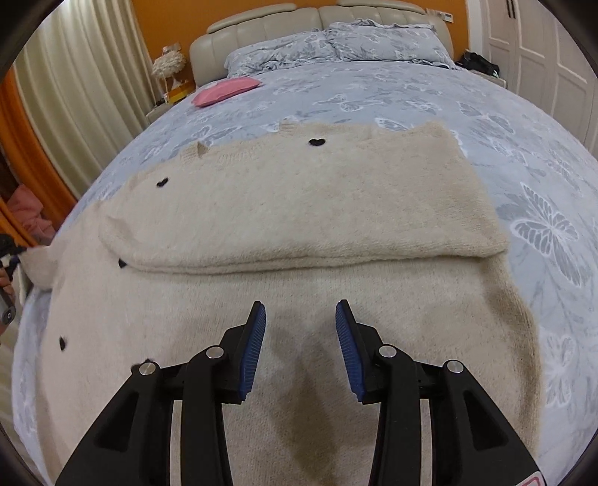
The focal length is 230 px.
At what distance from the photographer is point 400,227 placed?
0.16m

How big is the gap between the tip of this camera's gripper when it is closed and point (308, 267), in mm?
36

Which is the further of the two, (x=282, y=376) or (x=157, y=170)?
(x=157, y=170)

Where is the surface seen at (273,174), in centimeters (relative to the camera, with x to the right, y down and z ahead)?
(-2.8, -8.1, 23.4)

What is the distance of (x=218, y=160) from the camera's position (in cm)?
28.7

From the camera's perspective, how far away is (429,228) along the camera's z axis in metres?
0.15

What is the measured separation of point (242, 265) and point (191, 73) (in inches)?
79.27

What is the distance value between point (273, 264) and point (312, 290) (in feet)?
0.11

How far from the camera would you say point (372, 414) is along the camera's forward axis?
9.2 cm

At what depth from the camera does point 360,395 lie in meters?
0.06

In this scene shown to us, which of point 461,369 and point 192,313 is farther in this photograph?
point 192,313

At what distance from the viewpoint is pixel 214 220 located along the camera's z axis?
0.669 feet

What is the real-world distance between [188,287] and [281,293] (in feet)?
0.25

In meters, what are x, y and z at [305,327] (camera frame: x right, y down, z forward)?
(0.003, 0.044, 0.129)

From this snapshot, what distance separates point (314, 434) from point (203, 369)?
7.0 centimetres

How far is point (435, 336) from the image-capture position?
0.353 feet

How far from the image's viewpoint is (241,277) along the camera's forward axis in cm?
16.1

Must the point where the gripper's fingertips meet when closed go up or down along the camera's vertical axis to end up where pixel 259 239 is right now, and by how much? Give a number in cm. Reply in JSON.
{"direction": "up", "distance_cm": 4.6}

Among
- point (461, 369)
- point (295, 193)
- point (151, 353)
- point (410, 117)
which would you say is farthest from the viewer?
point (410, 117)

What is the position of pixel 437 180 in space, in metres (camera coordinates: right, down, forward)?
(0.127, -0.066, 0.181)

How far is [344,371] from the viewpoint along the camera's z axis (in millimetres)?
109

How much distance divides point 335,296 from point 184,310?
0.352 feet

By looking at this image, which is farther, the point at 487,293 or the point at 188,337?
the point at 188,337

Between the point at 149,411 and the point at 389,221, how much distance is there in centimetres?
17.8

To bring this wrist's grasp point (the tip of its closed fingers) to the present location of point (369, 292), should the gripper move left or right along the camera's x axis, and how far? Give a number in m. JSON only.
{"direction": "right", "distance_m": 0.040}

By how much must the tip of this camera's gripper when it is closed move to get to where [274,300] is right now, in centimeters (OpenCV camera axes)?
(-1.8, -0.6, 1.4)

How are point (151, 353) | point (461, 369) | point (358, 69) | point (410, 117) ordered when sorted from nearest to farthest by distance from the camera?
point (461, 369)
point (151, 353)
point (410, 117)
point (358, 69)
